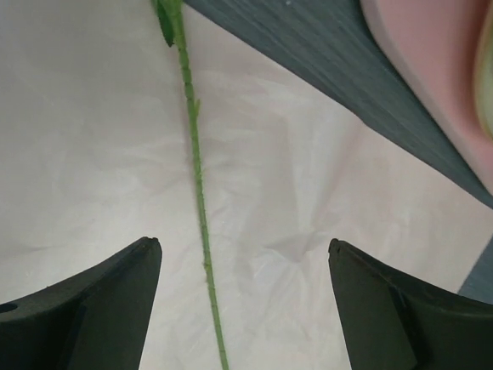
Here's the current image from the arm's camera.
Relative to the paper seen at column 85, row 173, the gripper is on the right.
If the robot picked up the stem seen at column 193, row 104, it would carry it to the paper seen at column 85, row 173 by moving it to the left in the frame.
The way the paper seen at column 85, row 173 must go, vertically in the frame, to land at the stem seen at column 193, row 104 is up.
